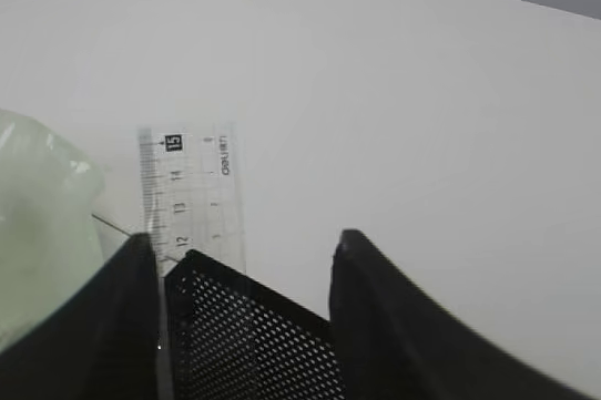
The ruler lies roughly 4.2 centimetres from the fingertips.
